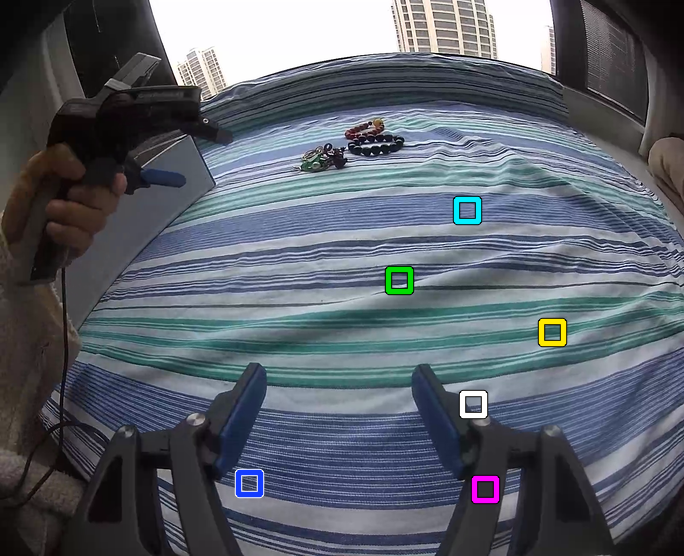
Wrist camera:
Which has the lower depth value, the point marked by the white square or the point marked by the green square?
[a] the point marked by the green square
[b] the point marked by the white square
b
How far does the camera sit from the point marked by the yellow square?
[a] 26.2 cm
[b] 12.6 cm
b
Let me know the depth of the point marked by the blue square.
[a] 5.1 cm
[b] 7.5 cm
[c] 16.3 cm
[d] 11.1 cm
d
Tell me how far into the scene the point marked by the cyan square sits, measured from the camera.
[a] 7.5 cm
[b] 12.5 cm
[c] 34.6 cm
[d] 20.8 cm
d
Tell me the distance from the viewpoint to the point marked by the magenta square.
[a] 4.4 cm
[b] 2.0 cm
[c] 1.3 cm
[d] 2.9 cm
a
